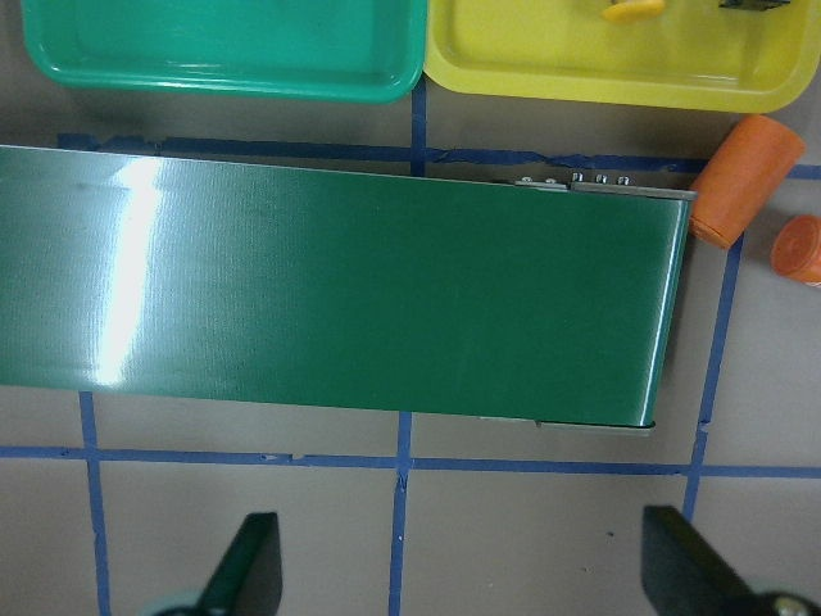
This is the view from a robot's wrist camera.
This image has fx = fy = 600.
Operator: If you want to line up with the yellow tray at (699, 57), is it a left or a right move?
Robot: Right.
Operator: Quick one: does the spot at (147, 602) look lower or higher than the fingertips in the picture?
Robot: Lower.
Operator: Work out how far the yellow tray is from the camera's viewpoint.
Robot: 40.4 cm.
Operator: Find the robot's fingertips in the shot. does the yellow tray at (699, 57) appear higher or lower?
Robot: Higher.
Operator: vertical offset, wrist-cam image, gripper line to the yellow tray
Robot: Up: 20.0 cm.
